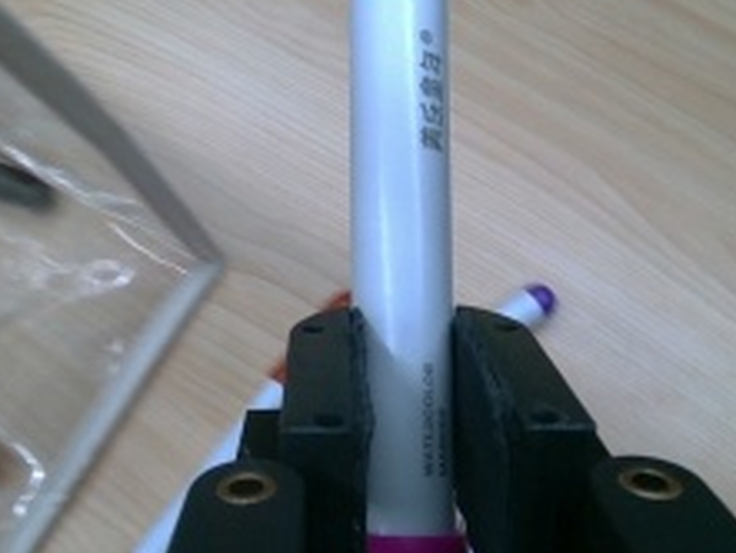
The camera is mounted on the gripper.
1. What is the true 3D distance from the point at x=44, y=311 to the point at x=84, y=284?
approx. 1.9cm
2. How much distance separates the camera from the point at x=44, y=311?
approx. 29.4cm
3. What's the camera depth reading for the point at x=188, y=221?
approx. 26.8cm
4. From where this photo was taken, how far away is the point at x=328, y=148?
approx. 32.5cm
